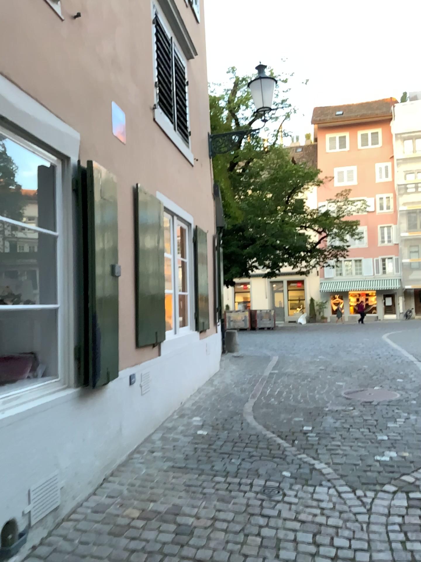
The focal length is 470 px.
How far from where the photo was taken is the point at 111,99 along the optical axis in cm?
382

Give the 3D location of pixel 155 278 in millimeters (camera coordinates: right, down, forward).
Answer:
(-530, 39, 4598)

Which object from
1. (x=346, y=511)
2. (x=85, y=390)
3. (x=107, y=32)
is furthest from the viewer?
(x=107, y=32)

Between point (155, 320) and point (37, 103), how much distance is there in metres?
2.38

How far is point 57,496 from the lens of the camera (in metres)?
2.69

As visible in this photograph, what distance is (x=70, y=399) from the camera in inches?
113

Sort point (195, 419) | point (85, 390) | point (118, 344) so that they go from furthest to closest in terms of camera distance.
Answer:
point (195, 419), point (118, 344), point (85, 390)

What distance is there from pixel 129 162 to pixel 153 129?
39.9 inches

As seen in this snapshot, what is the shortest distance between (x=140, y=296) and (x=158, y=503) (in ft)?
5.80

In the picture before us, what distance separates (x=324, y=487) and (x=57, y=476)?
1.74 metres

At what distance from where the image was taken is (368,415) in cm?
478

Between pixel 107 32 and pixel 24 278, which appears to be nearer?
pixel 24 278

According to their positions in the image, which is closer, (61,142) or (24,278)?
(61,142)

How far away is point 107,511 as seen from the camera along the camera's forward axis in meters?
2.82

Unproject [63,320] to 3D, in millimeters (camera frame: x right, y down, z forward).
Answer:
(-958, 299, 3068)

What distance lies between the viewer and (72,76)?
3137 millimetres

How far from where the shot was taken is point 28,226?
3137mm

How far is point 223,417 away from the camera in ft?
15.6

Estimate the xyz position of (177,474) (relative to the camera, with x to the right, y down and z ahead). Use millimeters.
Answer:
(-230, 1432, 3363)

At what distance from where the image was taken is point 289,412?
493 cm

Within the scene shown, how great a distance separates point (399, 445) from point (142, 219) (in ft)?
9.67

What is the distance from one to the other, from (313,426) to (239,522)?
6.49 feet

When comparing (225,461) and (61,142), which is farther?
(225,461)
